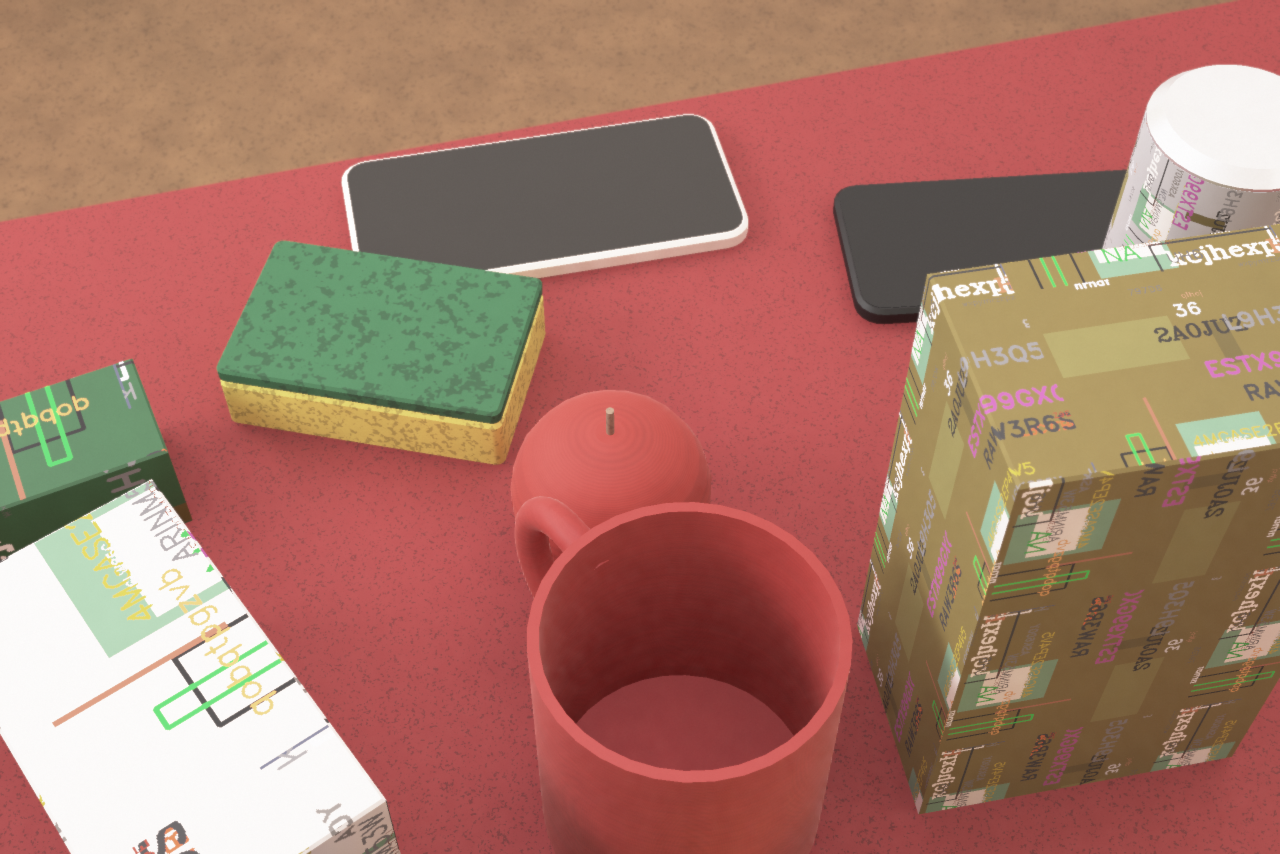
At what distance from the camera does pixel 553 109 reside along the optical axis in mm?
2109

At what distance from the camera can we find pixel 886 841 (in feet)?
1.56

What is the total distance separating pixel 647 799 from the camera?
399mm

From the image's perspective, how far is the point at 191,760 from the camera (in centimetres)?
40.5

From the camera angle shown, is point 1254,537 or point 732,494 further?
point 732,494

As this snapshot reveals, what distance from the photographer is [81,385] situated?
1.747ft

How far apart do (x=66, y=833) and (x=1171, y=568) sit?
0.891 feet

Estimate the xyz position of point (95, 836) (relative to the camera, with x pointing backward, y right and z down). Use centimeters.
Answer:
(-39.2, -12.9, 9.7)

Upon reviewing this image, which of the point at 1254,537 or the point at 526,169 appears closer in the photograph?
the point at 1254,537

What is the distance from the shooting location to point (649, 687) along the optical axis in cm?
50.3

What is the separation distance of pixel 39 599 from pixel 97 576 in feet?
0.05

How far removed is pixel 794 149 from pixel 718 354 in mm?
114

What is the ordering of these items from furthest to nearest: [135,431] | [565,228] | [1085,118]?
1. [1085,118]
2. [565,228]
3. [135,431]

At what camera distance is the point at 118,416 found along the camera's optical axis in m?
0.52

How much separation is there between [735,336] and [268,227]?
0.18 m

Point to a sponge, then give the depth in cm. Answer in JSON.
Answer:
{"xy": [385, 351], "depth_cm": 55.4}

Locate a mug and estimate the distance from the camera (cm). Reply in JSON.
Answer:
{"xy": [680, 679], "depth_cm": 50.5}

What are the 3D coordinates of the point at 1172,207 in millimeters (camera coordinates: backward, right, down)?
(-475, 153, -63)

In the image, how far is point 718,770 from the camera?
39.1 centimetres
